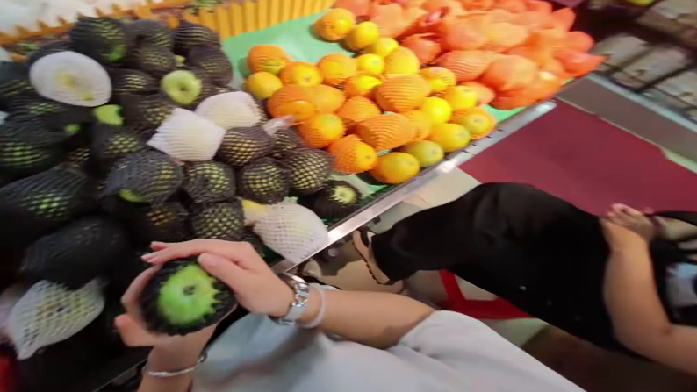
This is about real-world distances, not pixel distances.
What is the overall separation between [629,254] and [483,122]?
1.782ft

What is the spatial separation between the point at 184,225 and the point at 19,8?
32.21 inches

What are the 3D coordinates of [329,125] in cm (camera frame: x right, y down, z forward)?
(-3.7, -18.1, 52.1)

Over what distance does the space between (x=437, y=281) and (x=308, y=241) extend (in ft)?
4.039

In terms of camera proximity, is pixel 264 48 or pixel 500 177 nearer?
pixel 264 48

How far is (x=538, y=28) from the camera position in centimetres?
74.9

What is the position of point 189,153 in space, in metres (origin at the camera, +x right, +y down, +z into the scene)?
(-0.235, -0.081, 0.364)

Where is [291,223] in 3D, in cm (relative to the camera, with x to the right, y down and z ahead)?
(-9.2, 5.7, 43.6)

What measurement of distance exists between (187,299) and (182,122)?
305 mm

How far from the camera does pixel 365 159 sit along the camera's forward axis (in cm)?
52.3

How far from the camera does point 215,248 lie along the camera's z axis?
0.239 meters

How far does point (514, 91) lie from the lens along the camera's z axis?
2.354ft

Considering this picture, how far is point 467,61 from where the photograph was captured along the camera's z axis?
0.666m

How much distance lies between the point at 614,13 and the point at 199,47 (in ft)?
9.196

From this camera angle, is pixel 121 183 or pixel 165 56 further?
pixel 165 56

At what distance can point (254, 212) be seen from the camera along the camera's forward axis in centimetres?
43.7

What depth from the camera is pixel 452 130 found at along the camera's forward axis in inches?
23.02

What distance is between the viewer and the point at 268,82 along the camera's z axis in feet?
1.687

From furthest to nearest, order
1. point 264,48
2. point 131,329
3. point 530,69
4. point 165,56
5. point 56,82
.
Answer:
point 530,69 → point 264,48 → point 165,56 → point 56,82 → point 131,329

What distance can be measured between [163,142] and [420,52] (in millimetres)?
706

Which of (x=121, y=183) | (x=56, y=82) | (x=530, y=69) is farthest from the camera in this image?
(x=530, y=69)

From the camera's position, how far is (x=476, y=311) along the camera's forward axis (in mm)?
1417
